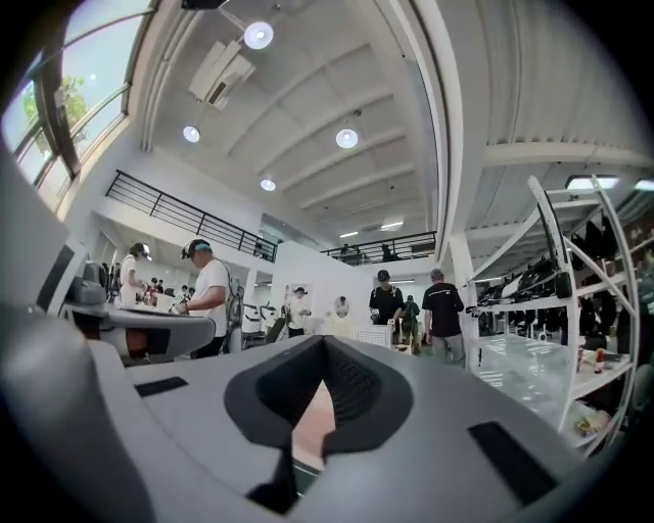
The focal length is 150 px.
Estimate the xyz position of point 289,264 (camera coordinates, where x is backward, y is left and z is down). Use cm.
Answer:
(-545.4, 130.3, 18.7)

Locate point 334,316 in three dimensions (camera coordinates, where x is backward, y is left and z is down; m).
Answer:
(-3.999, -0.237, 1.547)

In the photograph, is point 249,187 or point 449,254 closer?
point 449,254

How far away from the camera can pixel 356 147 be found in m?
4.409

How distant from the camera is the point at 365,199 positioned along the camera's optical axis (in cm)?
659.4

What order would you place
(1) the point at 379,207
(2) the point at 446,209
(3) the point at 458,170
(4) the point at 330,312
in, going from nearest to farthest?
(3) the point at 458,170, (2) the point at 446,209, (4) the point at 330,312, (1) the point at 379,207

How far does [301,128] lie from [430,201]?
526.3cm

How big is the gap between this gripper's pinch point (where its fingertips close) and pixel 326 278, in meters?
4.386

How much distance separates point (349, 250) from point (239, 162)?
5.776 meters

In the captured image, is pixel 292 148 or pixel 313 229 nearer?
pixel 292 148

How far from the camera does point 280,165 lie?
526.7cm

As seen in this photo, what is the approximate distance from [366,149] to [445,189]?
3.911 meters

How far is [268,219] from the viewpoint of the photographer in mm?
6544

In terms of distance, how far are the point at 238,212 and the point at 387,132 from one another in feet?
18.971

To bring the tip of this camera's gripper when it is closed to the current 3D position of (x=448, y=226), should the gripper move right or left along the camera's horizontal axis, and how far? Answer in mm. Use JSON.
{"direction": "right", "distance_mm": 2059}

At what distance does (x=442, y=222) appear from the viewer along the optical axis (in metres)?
2.344

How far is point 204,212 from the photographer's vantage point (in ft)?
13.498

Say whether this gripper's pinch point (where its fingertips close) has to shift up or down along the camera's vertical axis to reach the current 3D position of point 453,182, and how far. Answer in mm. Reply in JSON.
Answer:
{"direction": "up", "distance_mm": 952}

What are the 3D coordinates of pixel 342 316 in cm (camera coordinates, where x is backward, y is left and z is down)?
(-389.0, -44.6, 150.8)

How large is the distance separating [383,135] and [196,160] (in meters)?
6.278

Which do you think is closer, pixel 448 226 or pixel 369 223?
pixel 448 226

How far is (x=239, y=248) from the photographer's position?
514.1 cm

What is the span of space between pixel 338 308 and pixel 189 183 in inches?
240.27

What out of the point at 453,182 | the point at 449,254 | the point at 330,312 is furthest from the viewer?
the point at 330,312

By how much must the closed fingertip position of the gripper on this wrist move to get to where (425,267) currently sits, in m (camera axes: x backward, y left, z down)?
(-4.122, -3.057, 0.200)

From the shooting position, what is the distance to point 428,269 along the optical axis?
4.167 meters

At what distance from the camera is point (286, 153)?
15.654ft
